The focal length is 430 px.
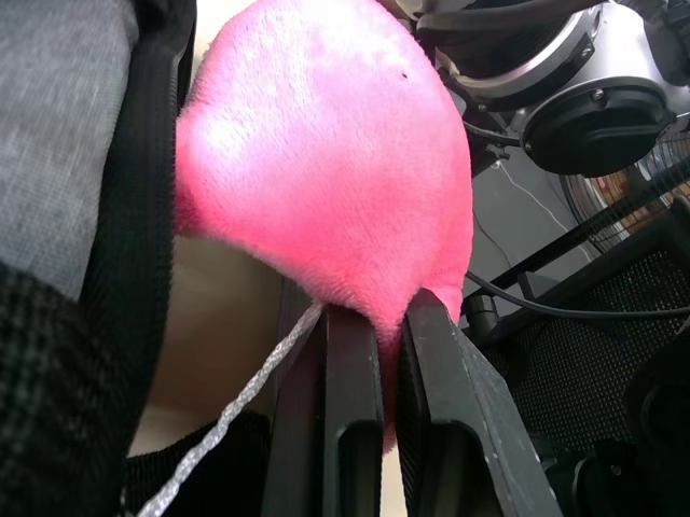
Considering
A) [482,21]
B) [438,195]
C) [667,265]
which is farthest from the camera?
[667,265]

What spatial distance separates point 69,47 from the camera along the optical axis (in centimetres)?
7.2

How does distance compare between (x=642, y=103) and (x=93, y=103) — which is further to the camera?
(x=642, y=103)

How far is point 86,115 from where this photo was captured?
69mm

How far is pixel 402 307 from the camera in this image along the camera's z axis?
7.4 cm

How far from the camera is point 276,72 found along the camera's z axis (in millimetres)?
80

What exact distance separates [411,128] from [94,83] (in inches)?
2.29

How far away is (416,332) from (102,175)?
0.056m

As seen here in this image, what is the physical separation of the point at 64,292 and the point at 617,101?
0.718ft

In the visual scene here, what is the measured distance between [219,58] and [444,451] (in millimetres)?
77

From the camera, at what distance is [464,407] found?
60 millimetres

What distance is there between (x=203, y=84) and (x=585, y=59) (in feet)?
0.571

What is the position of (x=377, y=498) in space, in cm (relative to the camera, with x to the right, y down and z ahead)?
(0.5, 3.6, 6.3)

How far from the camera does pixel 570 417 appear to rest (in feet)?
1.786

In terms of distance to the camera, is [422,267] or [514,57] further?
[514,57]

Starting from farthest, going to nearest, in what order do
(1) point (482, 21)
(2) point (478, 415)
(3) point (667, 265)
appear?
(3) point (667, 265) > (1) point (482, 21) > (2) point (478, 415)

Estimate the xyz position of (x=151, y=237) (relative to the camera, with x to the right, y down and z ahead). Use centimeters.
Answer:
(-2.9, -0.3, 6.4)

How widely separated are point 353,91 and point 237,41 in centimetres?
2.4

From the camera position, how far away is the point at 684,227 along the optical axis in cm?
45.6

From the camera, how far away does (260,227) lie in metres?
0.071

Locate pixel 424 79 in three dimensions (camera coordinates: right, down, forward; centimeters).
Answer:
(1.8, -3.8, 9.2)

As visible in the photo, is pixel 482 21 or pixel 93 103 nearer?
pixel 93 103

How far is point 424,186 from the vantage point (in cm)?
8.3
